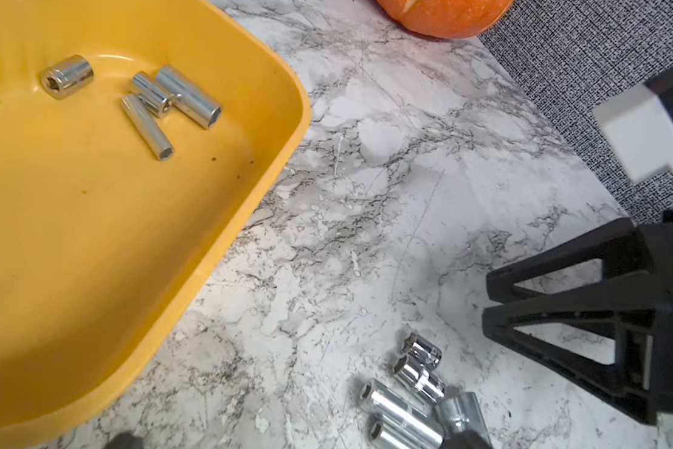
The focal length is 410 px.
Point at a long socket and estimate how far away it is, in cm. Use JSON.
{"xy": [380, 400], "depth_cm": 21.3}
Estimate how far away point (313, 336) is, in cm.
23.1
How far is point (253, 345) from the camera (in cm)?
21.2
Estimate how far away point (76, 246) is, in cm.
19.6
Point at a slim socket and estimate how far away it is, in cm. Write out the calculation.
Pixel: (137, 111)
Edges: (126, 95), (168, 158)
Size in the image = √((168 − 126)² + (158 − 95)²) = 76 px
True size ≈ 4.6 cm
Depth = focal length × true size / size in the image = 410 × 4.6 / 76 = 24.8 cm
